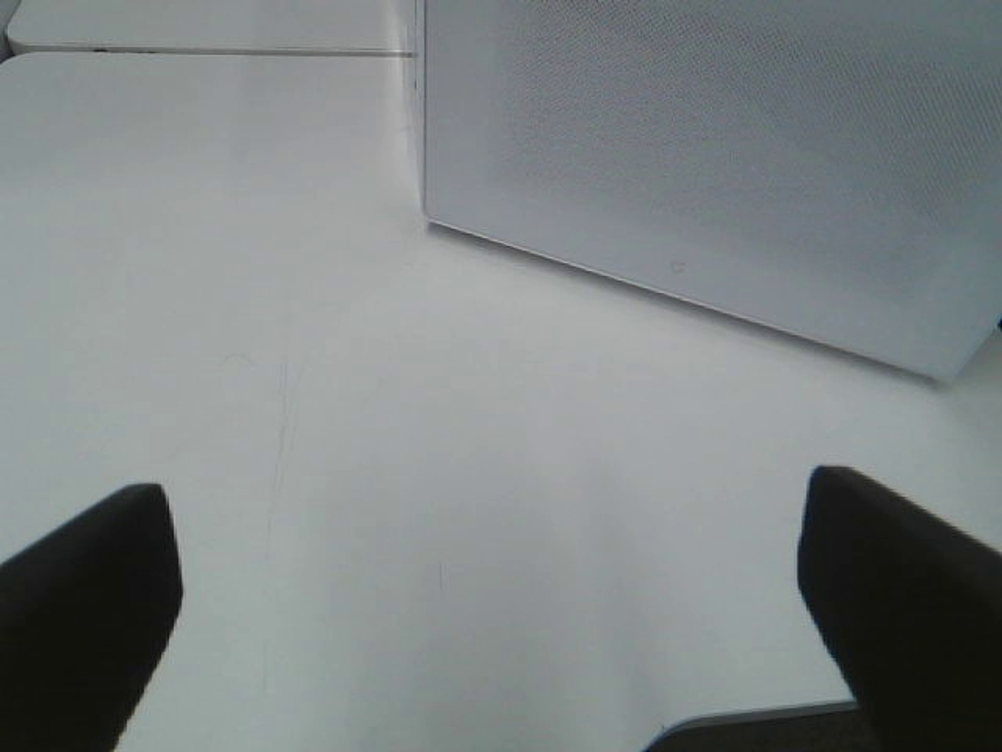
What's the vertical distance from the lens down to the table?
37.4 cm

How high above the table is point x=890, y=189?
14.3 cm

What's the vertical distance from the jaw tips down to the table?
26.2 cm

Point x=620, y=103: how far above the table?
15.4 cm

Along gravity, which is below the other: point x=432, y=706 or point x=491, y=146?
Point x=432, y=706

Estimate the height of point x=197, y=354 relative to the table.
0.0 cm

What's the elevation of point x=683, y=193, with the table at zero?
10.7 cm

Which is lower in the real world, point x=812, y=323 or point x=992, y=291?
Point x=812, y=323

